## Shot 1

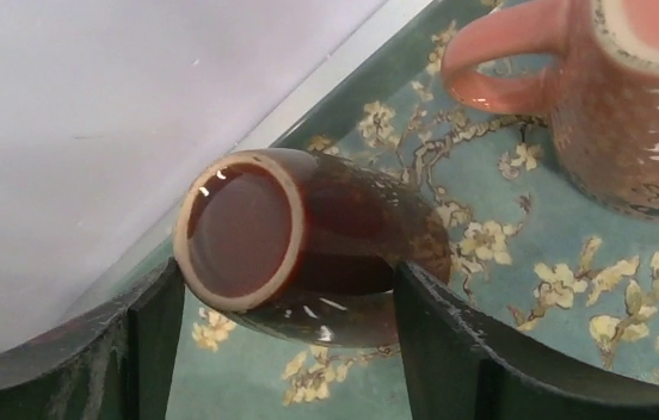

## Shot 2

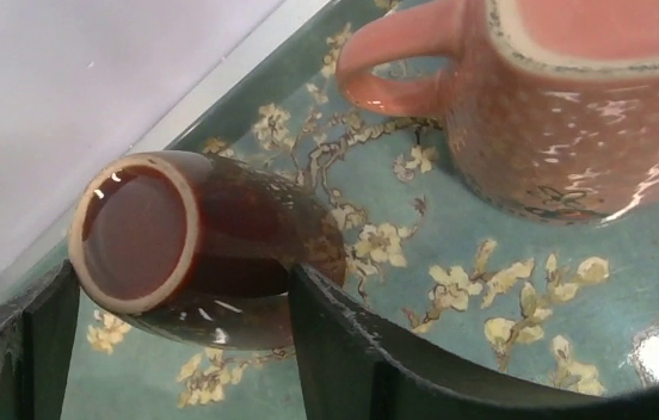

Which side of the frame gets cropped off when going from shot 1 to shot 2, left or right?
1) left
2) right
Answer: 1
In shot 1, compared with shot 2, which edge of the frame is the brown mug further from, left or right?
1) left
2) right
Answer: 1
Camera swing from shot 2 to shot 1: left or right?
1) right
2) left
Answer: 2
